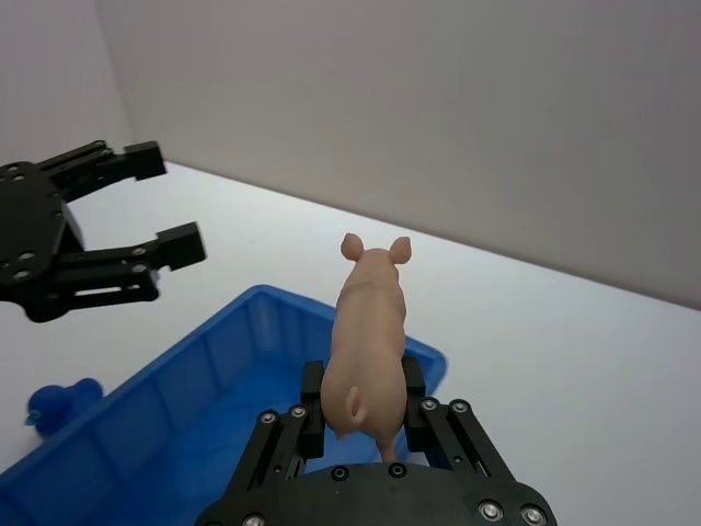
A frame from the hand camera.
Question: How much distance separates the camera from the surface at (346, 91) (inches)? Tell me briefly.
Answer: The depth is 21.1 inches.

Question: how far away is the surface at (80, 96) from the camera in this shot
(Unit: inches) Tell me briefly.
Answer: About 28.3 inches from the camera.

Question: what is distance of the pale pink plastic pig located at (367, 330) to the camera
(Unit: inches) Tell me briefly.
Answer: About 6.5 inches from the camera.

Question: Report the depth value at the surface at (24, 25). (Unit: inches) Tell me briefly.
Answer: Depth: 24.4 inches.

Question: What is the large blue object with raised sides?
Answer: A blue bin

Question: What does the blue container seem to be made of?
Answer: It seems to be made of plastic.

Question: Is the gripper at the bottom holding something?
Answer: Yes, it is holding a toy pig.

